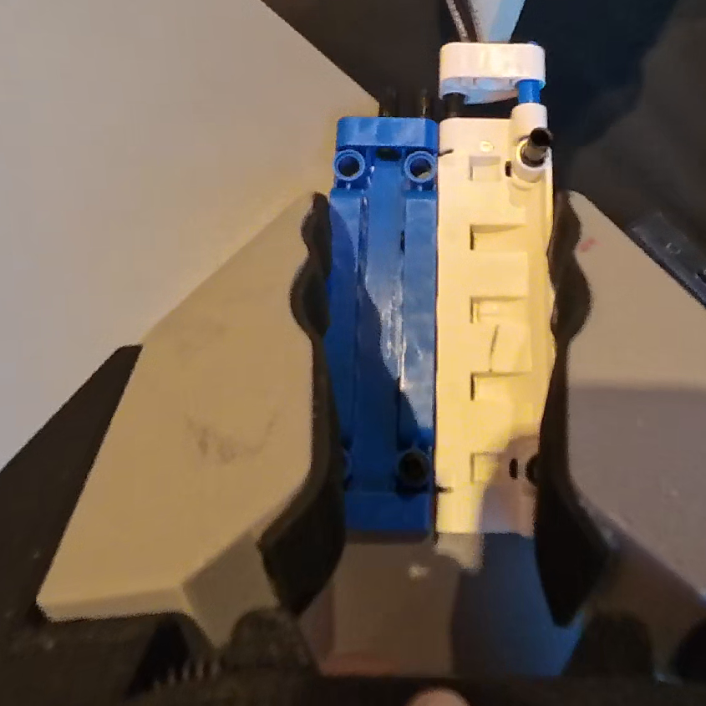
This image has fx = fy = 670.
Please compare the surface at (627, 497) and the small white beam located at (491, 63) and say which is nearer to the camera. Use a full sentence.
Comparing the surface at (627, 497) and the small white beam located at (491, 63), the smaller distance from the camera belongs to the surface at (627, 497).
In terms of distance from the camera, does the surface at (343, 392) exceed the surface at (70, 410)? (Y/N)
Y
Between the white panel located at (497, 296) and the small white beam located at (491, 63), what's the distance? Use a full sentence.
The white panel located at (497, 296) and the small white beam located at (491, 63) are 5.1 cm apart.
